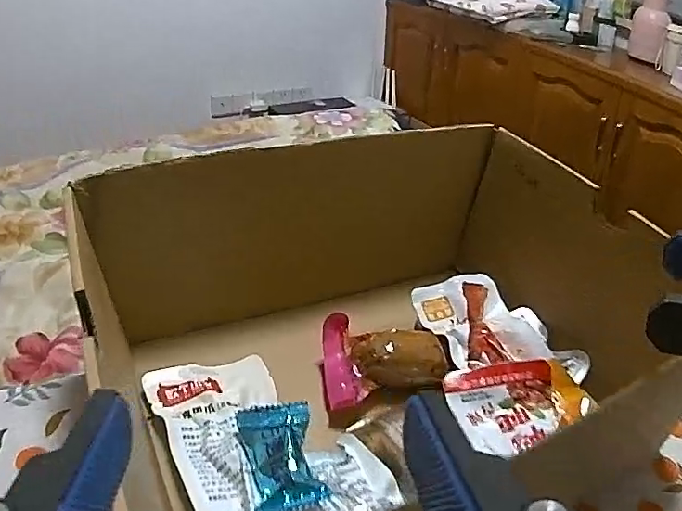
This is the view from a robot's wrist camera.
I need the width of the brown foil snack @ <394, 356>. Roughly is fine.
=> About 4 centimeters.
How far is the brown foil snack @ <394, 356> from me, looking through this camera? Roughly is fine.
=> About 32 centimeters.
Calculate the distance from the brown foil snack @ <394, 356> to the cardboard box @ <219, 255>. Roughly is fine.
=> About 13 centimeters.
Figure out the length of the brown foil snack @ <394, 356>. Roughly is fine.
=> About 6 centimeters.
